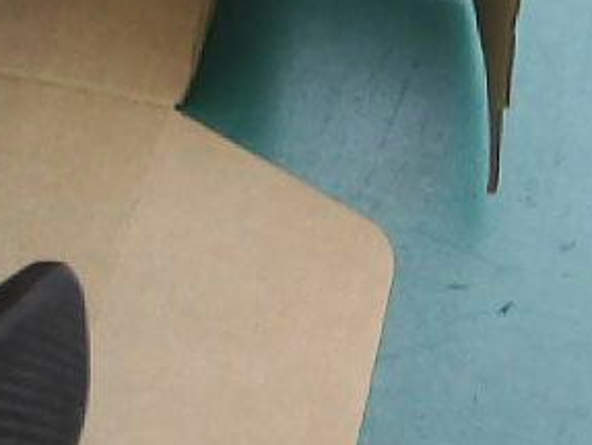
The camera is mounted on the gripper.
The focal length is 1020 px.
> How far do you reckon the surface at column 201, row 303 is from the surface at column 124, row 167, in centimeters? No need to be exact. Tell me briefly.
Somewhere around 6 cm.
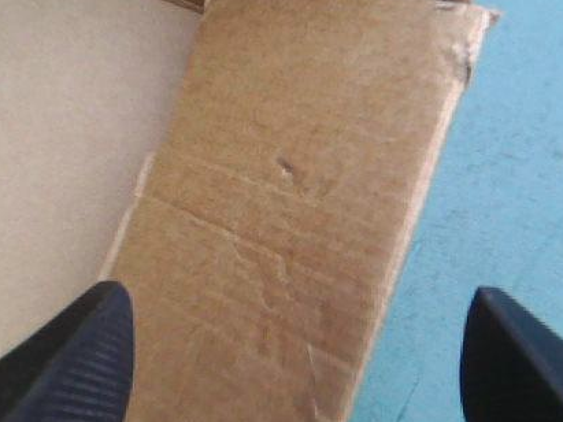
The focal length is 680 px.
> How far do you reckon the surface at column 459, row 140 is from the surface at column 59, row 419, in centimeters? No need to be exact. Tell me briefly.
Somewhere around 21 cm.
